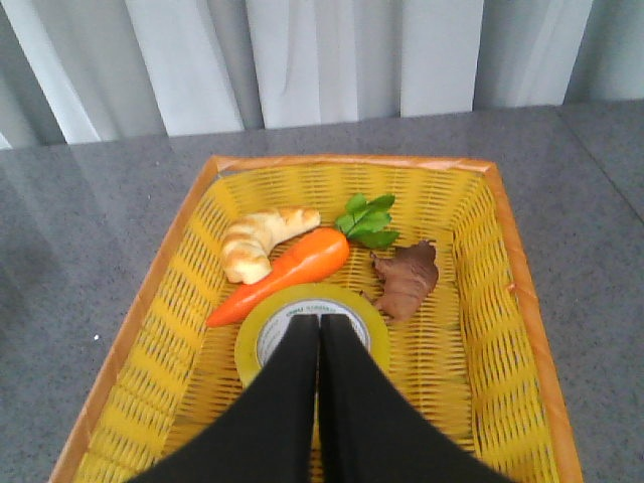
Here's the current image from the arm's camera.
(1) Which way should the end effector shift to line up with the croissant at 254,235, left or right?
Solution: left
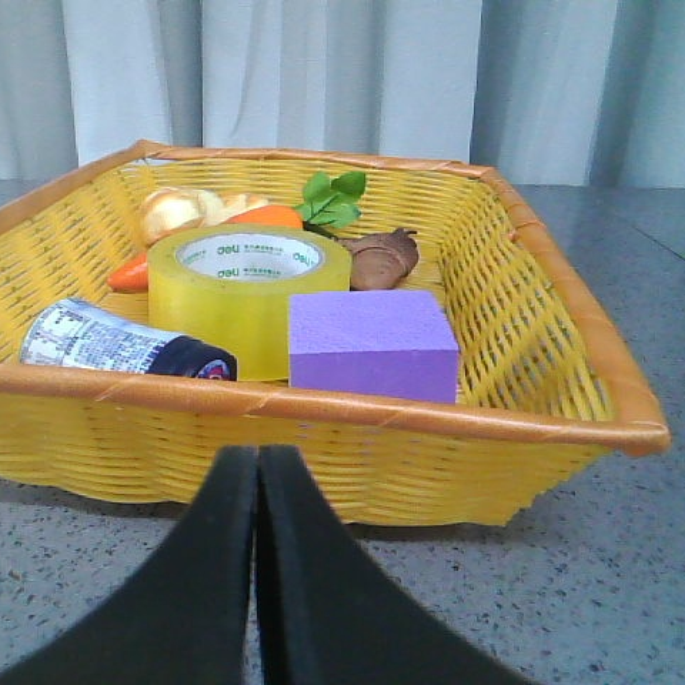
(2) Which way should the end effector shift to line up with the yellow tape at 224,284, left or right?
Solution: left
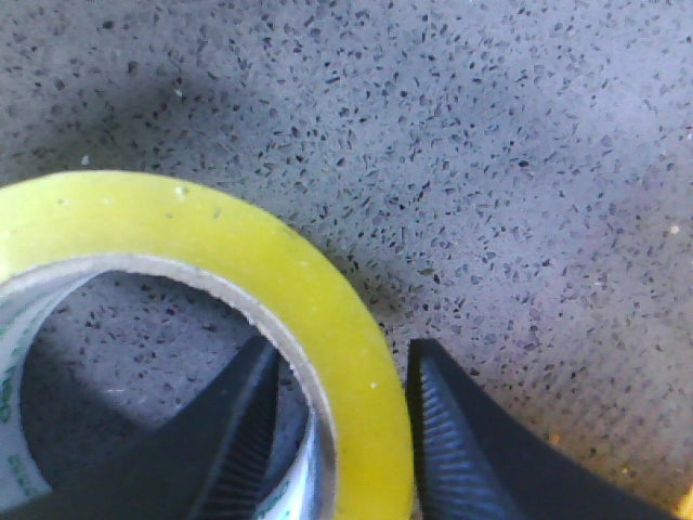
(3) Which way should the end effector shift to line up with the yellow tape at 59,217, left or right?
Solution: left
